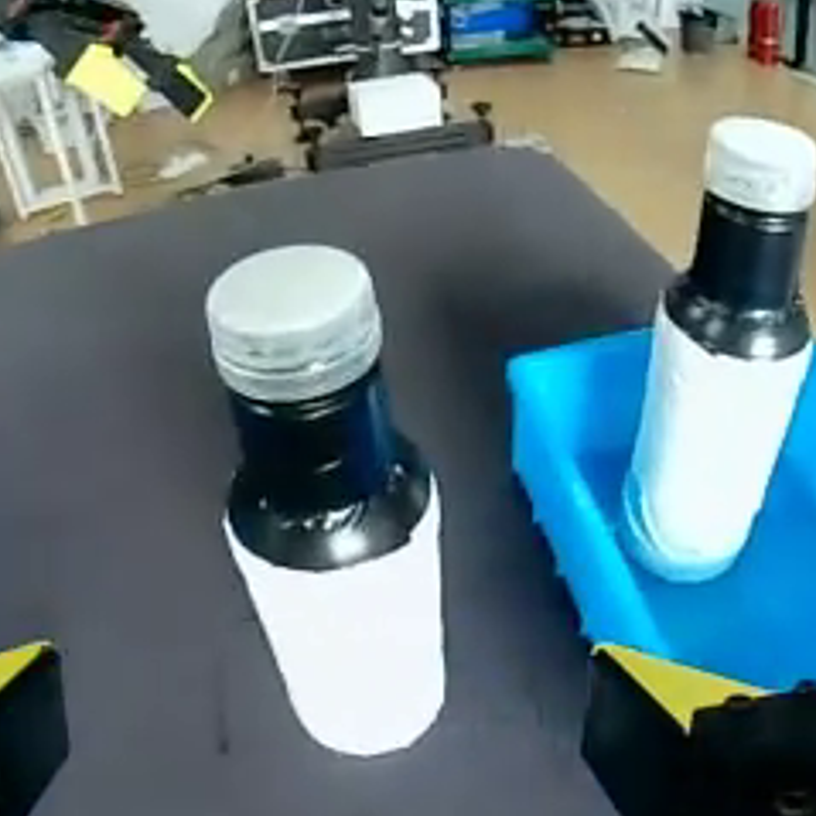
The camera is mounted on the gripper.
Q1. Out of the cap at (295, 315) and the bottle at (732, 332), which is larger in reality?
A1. bottle

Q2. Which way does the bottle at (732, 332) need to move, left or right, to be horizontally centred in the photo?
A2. left

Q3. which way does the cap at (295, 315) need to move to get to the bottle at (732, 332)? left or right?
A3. right

